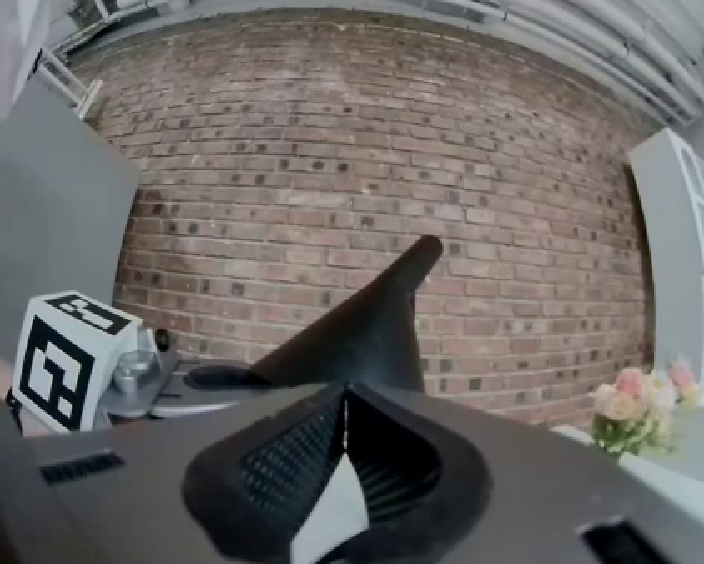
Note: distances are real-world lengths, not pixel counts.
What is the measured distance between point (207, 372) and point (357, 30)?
54.81 inches

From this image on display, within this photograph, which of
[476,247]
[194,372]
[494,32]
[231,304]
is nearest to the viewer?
[194,372]

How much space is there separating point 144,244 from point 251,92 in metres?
0.683

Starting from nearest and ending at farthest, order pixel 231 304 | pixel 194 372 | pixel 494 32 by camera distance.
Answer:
pixel 194 372 < pixel 231 304 < pixel 494 32

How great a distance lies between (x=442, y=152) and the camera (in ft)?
2.567

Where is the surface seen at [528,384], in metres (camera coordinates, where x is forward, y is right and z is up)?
(0.727, 0.580, -0.355)

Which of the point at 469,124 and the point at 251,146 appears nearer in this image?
the point at 251,146

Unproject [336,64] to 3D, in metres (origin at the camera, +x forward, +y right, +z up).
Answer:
(0.796, -0.063, 0.875)

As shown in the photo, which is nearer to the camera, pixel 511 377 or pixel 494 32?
pixel 511 377

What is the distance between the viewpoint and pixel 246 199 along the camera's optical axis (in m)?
0.727

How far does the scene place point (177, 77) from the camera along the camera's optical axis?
0.761 meters

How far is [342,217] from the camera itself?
2.424 ft

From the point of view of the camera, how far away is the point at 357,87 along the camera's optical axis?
0.789m

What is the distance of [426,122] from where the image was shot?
791mm

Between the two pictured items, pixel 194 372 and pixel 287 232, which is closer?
pixel 194 372

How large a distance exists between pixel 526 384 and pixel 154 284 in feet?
4.095

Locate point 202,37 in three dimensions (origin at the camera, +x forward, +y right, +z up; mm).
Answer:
(792, -755, 1190)

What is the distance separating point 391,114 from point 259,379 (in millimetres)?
935

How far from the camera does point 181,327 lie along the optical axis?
2.243ft

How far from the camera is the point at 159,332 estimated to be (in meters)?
0.160

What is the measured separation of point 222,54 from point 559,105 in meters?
1.655

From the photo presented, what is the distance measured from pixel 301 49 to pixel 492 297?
123.8 centimetres

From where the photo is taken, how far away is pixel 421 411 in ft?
0.286
